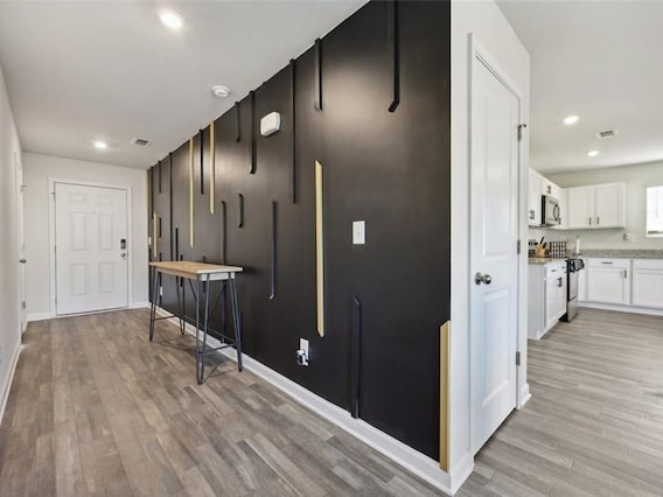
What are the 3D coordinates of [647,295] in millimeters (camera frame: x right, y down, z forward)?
(4706, 705, 4662)

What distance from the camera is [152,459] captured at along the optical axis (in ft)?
5.16

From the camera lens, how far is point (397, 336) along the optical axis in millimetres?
1575

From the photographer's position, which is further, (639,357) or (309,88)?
(639,357)

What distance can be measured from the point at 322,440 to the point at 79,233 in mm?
4976

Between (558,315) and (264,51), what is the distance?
4.41 metres

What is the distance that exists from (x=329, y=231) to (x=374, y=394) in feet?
3.15

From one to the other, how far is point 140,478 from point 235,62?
2.52 m

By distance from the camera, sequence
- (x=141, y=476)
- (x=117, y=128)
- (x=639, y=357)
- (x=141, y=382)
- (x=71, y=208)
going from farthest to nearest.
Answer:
(x=71, y=208), (x=117, y=128), (x=639, y=357), (x=141, y=382), (x=141, y=476)

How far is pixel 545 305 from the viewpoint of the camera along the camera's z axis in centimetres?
348

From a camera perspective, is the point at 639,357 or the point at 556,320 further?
the point at 556,320

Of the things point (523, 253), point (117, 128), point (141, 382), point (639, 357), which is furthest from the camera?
point (117, 128)

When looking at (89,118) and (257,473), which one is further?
(89,118)

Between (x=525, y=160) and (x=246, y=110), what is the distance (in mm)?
2215

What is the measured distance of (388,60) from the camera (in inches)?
62.1

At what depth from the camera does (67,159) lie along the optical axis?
4.65 meters

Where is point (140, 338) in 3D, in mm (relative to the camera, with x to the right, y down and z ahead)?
(-2157, 1024, 3542)

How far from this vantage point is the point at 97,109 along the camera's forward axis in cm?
298

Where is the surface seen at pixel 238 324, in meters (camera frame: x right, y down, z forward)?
(-0.80, 0.66, 2.72)

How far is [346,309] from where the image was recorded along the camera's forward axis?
1848mm

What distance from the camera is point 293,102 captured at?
220 centimetres

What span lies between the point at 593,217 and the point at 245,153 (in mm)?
5982

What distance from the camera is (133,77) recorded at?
2427mm
